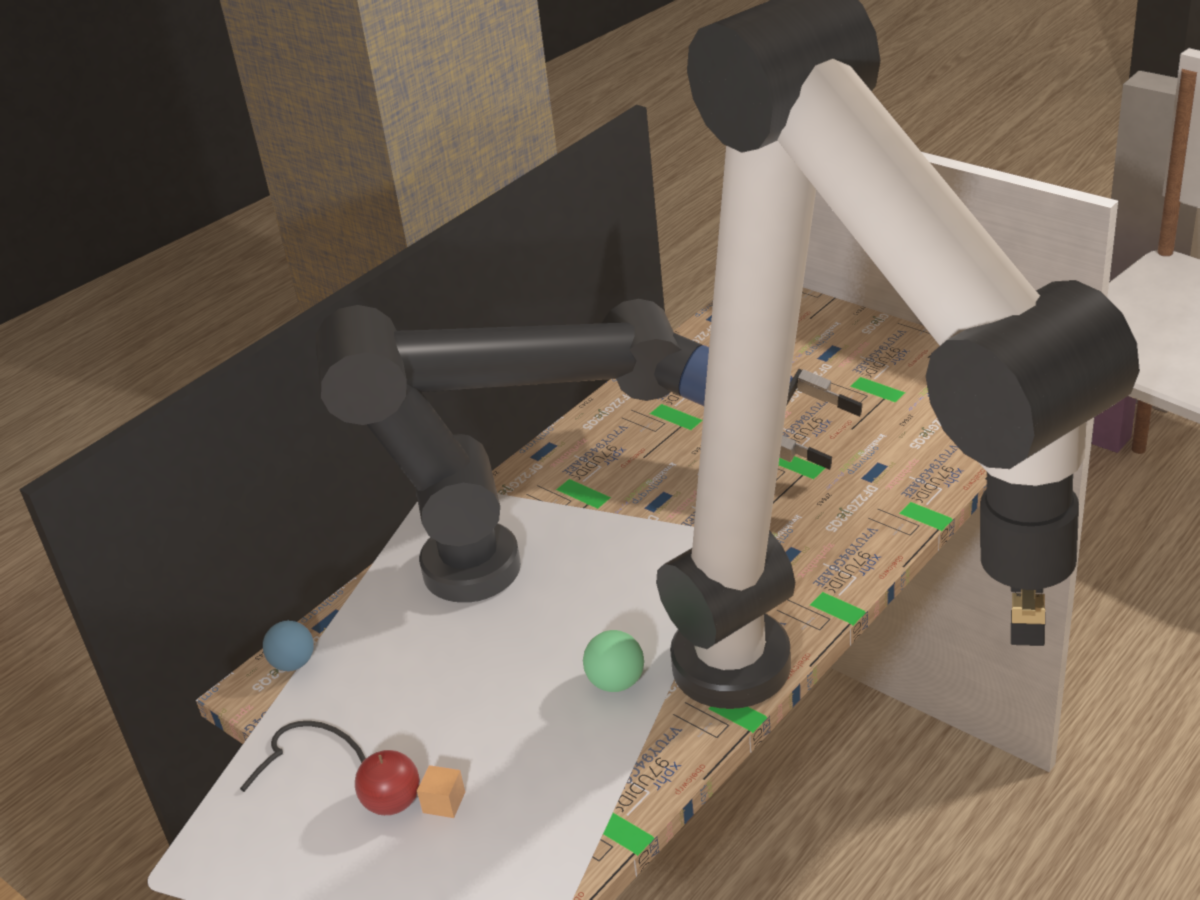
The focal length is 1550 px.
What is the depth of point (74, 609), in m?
1.830
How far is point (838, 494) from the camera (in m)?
1.918
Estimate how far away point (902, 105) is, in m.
4.501
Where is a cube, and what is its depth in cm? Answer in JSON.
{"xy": [441, 791], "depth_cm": 155.8}
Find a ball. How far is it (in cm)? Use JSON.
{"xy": [288, 646], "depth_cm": 173.2}
